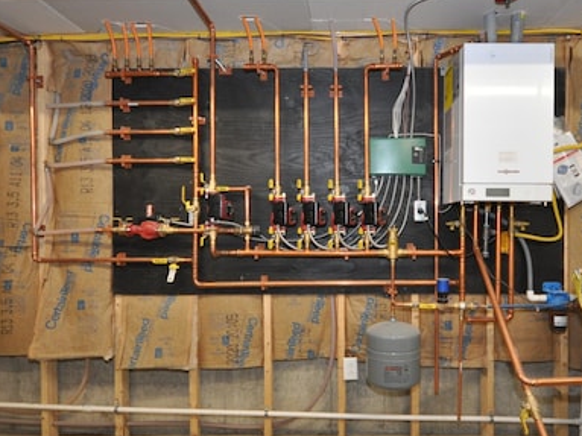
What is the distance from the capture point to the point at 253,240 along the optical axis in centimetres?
247

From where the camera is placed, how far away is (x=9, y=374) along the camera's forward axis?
108 inches

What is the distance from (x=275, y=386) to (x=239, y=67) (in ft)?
6.39

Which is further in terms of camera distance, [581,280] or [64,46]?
[64,46]

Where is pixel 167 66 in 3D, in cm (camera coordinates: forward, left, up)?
(263, 73, 92)

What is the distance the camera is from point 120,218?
259cm

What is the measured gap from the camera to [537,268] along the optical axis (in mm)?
2267

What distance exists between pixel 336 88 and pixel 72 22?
1558mm

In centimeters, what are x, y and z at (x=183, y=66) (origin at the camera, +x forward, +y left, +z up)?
(260, 63, 91)

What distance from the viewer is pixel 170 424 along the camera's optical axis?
8.50ft

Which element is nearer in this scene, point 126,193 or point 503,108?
point 503,108

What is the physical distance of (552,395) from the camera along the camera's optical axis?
7.43 feet

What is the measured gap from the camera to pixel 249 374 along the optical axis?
254 centimetres

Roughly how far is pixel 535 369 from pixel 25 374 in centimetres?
317

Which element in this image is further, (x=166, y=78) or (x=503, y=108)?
(x=166, y=78)

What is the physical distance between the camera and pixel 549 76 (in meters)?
1.83

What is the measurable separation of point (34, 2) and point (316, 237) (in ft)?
6.30

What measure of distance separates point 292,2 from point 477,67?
101cm

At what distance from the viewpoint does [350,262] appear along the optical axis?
94.6 inches

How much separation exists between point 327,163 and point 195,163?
2.53 ft

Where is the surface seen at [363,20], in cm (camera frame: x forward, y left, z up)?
(232, -43, 111)
